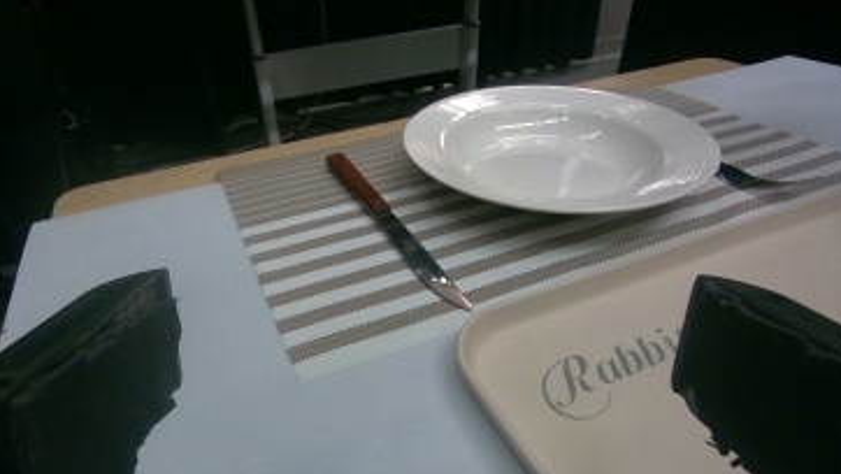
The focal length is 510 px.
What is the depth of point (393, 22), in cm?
192.6
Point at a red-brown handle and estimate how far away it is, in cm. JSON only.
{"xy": [342, 168], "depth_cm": 39.5}
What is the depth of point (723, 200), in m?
0.34
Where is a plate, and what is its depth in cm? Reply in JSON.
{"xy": [544, 149], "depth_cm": 40.6}
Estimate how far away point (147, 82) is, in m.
1.59
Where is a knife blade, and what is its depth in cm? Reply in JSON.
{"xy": [423, 266], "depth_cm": 30.2}
